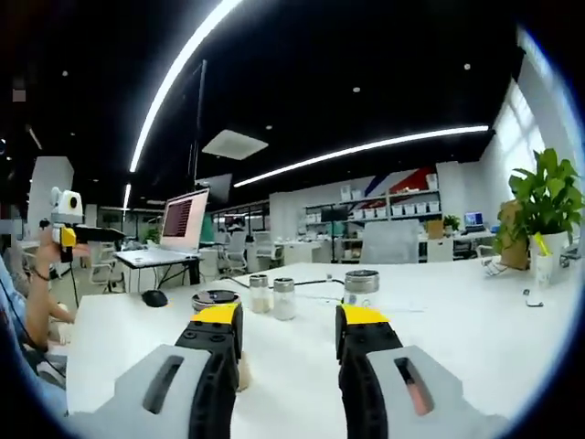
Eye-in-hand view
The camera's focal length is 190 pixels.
[request] What's the distance to the laptop at pixel 183,219 from the camera position? [inches] Just the number.
[reply] 27.5
[request] What's the distance to point 256,298 from the camera position? [inches] Just the number.
[reply] 16.6
[request] What's the distance to the mouse at pixel 155,297 from the camera position? [inches] Just the number.
[reply] 15.5
[request] What's the distance to point 428,248 from the camera position? [inches] Just the number.
[reply] 84.4
